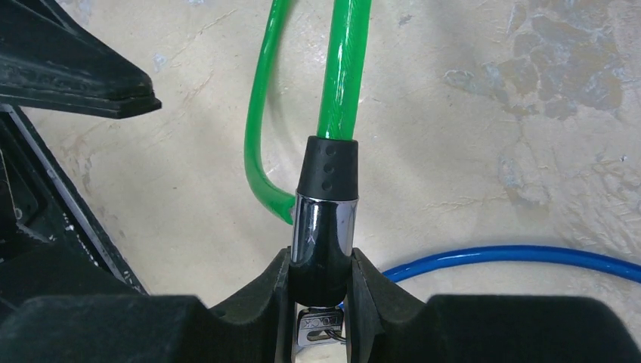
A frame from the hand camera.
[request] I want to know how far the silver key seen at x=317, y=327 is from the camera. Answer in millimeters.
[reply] approximately 117 millimeters
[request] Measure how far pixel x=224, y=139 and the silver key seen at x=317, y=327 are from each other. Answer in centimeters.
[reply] approximately 23.2 centimeters
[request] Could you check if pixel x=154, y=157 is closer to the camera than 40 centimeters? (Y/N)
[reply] Y
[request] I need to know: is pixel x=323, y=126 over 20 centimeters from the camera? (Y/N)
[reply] N
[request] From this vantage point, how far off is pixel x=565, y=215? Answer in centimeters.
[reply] approximately 23.5 centimeters
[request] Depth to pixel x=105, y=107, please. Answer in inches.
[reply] approximately 2.9 inches
